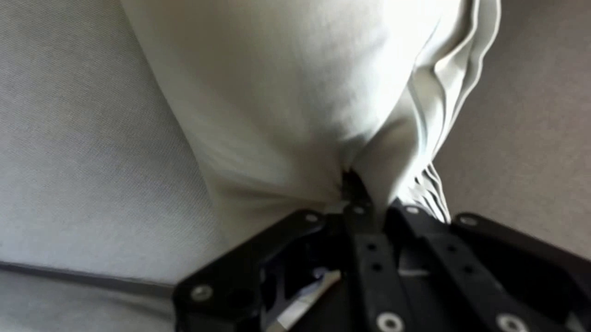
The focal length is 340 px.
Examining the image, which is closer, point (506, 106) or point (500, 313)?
point (500, 313)

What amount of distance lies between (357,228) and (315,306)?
3.5cm

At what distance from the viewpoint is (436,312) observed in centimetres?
8.2

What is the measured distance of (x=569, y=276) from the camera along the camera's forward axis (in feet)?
0.305

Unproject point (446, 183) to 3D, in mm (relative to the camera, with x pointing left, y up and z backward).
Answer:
(-148, -17, -337)

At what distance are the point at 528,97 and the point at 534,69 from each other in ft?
0.089

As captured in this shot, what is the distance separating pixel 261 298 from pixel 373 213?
2.24 inches

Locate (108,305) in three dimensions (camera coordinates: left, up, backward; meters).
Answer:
(0.206, -0.153, -0.369)

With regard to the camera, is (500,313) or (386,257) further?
(386,257)

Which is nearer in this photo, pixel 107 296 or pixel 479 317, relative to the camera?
pixel 479 317

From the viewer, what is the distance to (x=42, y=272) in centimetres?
34.3

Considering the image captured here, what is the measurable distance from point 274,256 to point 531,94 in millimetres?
312

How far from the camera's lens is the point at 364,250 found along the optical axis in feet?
0.313

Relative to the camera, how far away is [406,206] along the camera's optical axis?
13.2cm

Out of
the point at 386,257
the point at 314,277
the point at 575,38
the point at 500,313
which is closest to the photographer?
the point at 500,313

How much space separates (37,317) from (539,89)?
0.508 metres

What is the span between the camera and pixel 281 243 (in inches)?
4.13

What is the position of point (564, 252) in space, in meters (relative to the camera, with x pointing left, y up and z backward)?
(-0.082, -0.027, -0.104)

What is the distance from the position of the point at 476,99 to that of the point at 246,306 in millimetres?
332

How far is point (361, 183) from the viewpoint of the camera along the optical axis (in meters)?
0.150

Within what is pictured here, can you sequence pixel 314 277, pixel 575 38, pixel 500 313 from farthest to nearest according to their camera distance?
pixel 575 38
pixel 314 277
pixel 500 313

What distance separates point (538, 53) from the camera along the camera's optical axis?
1.020 feet

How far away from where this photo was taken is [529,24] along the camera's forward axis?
0.325m
